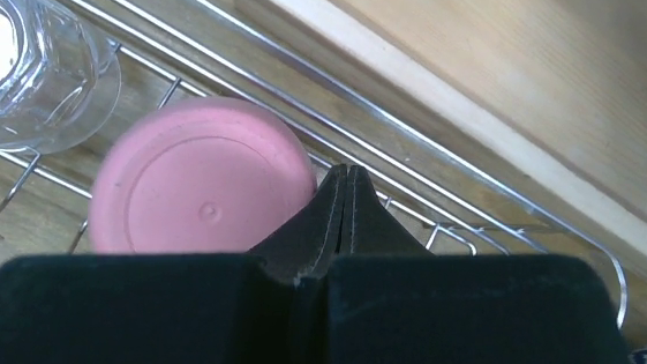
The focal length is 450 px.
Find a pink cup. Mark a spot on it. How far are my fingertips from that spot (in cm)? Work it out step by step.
Where the fingertips would meet: pixel (349, 177), depth ≈ 14.9 cm
Pink cup: pixel (201, 172), depth ≈ 11.1 cm
Ahead = object depth - fingertip depth = 11.1 - 14.9 = -3.8 cm
Right of the fingertips ≈ -3.5 cm
Down from the fingertips ≈ -0.6 cm
Total distance = √(ahead² + right² + down²) = √((-3.8)² + (-3.5)² + (-0.6)²) = 5.2 cm
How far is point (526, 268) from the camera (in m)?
0.034
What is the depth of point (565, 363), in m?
0.030
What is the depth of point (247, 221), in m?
0.112
